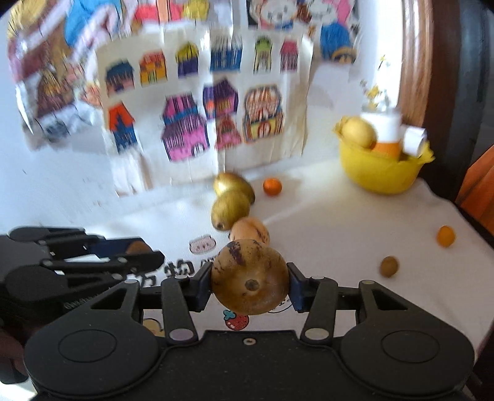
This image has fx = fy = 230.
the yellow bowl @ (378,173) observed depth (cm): 35.0
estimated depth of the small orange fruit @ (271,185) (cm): 39.6
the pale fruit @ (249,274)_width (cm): 4.1
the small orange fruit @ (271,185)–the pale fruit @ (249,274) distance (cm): 29.5
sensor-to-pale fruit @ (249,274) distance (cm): 11.4
